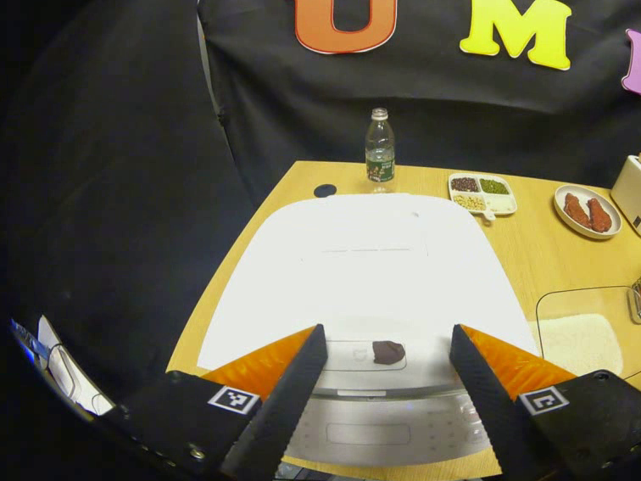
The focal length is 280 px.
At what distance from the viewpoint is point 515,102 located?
480mm

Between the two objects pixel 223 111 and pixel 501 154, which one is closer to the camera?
pixel 501 154

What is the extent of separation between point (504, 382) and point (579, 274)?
0.428m

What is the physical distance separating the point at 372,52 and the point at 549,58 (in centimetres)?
48.1

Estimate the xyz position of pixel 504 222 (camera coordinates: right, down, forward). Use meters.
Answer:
(0.355, -0.036, 0.436)

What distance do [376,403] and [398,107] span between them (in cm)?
69.9

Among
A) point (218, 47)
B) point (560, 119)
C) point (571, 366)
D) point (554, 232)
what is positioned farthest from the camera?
point (218, 47)

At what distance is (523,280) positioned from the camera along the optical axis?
0.339 m

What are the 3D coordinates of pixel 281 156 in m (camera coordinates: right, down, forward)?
(-0.133, -0.292, 0.814)

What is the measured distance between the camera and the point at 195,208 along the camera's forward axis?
31.21 inches

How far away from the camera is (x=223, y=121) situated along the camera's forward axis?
2.463 ft

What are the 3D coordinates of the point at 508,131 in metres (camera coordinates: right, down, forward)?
(0.493, -0.340, 0.548)

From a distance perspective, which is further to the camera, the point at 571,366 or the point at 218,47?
the point at 218,47

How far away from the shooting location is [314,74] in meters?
0.592

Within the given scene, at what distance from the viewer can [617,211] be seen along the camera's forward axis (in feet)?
1.100

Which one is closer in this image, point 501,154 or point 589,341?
point 589,341

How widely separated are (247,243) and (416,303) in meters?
0.393

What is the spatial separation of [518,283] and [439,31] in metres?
0.673

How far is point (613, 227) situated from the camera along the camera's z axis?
32.9cm

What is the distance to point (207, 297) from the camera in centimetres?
44.3

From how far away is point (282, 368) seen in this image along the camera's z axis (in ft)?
0.390

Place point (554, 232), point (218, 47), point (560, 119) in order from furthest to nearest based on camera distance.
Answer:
point (218, 47), point (560, 119), point (554, 232)

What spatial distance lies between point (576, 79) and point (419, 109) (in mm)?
491
